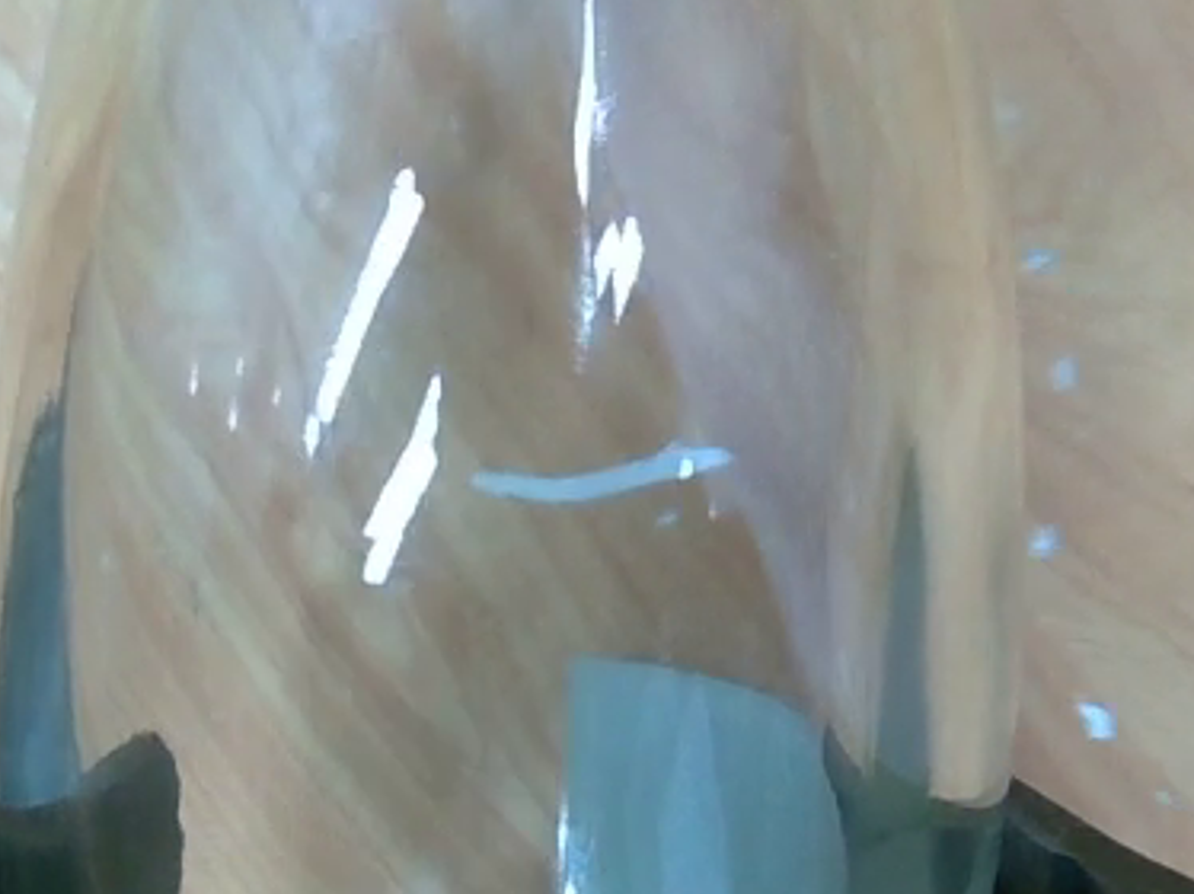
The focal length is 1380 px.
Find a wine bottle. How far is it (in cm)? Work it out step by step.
Pixel: (499, 713)
Edges: (1, 600), (1004, 600)
Apparent size = 1004 - 1 = 1003 px
Physical size: about 12.3 cm
Depth = focal length * physical size / apparent size = 1380 * 12.3 / 1003 = 16.9 cm
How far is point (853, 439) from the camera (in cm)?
15.1
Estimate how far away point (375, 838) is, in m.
0.17
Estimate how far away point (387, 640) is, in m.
0.16
